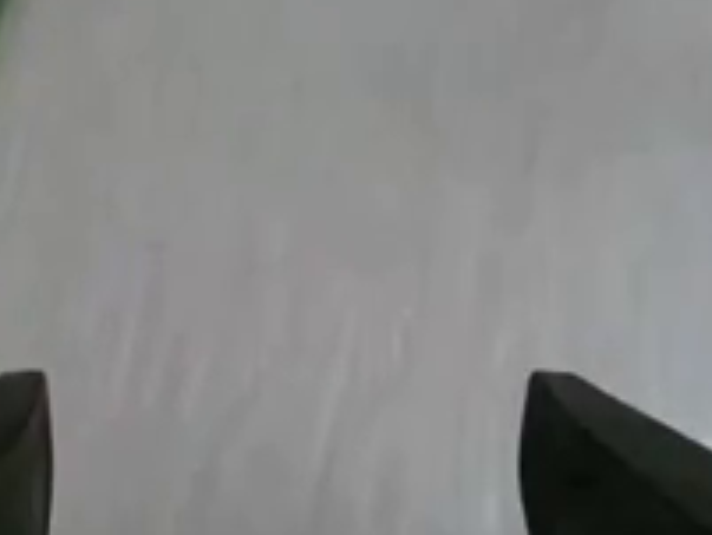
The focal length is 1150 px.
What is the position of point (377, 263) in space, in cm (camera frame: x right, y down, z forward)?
(0.3, -0.1, 22.2)

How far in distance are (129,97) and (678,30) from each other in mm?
111

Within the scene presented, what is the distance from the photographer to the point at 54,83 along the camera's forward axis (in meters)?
0.243

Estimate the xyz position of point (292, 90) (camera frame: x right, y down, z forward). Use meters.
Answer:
(-0.014, -0.037, 0.236)

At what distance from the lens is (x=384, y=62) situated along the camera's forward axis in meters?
0.236

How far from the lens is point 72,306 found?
0.226 metres

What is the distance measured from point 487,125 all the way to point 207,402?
77 millimetres

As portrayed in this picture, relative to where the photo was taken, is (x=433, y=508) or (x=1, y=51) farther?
(x=1, y=51)

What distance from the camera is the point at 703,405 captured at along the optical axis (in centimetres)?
20.8

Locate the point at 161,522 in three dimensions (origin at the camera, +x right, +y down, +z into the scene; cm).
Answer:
(-3.7, 4.7, 21.0)

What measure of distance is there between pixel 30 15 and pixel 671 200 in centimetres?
14.1

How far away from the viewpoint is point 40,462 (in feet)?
0.304

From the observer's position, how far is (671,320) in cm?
21.4

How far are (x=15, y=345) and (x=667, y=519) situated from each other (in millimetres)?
168

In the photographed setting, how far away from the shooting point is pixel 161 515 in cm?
21.0

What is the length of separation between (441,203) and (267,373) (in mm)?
47

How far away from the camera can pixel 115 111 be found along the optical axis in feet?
0.784

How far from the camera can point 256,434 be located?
21.4 centimetres

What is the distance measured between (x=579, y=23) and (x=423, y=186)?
4.6cm
